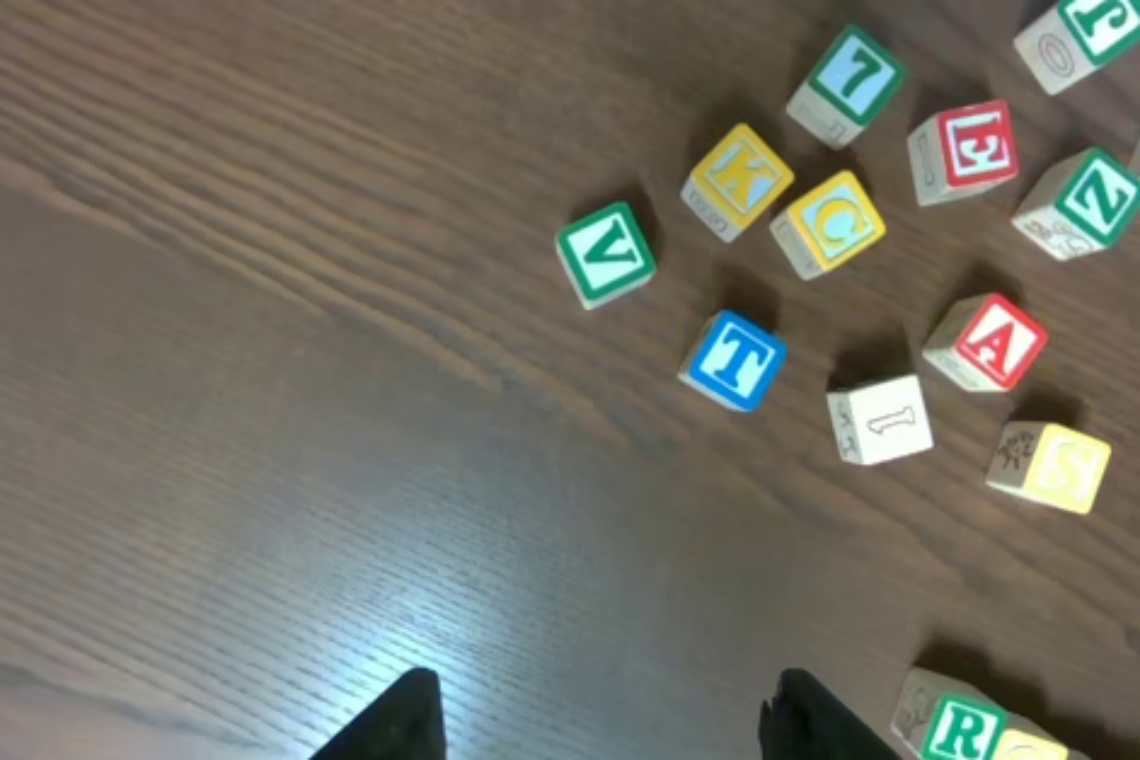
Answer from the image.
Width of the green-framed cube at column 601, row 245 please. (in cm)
3.2
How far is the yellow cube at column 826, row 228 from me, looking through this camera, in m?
0.305
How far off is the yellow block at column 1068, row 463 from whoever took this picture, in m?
0.313
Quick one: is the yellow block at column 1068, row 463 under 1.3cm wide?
no
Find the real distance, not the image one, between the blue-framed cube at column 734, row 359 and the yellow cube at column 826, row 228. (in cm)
6.2
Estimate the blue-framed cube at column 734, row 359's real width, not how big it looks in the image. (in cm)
3.3
